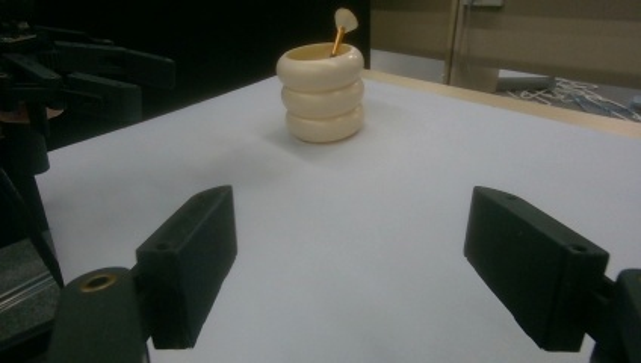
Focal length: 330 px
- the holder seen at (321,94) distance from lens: 0.369 metres
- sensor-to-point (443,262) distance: 0.241 metres
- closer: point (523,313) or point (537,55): point (523,313)
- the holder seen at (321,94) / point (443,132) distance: 0.157 metres
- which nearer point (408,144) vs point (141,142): point (408,144)
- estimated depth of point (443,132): 0.400 metres
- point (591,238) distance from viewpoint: 0.245 metres
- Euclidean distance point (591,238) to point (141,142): 0.510 metres
